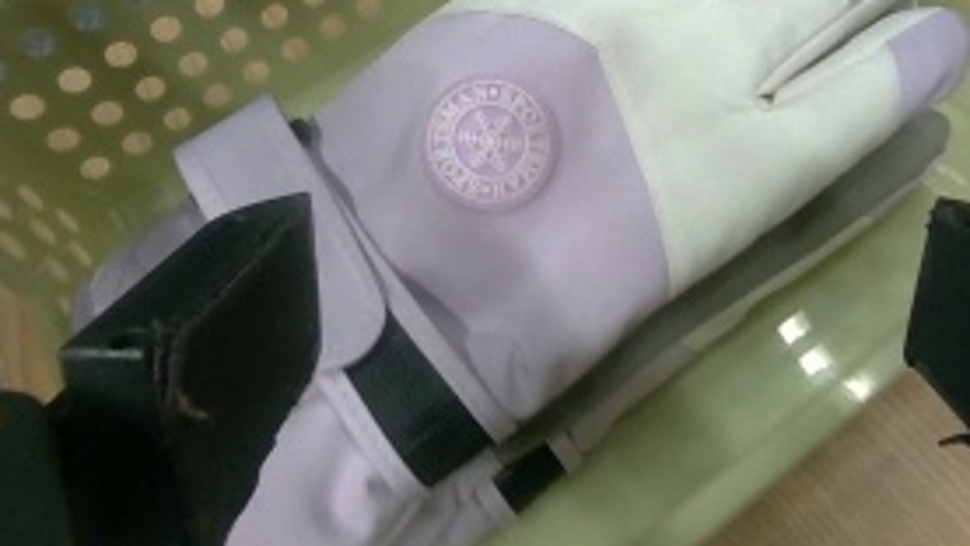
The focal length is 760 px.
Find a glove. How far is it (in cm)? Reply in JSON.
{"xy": [635, 96], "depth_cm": 17.4}
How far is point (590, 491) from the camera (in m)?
0.20
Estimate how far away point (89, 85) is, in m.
0.23
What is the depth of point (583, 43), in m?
0.18
